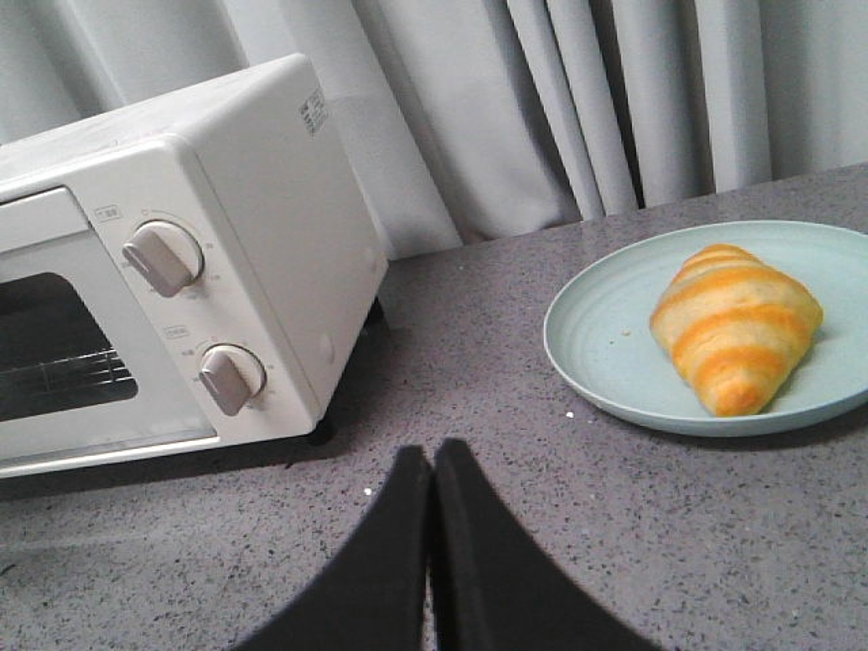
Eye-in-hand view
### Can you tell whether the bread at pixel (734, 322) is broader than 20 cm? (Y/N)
N

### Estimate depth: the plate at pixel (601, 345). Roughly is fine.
42 cm

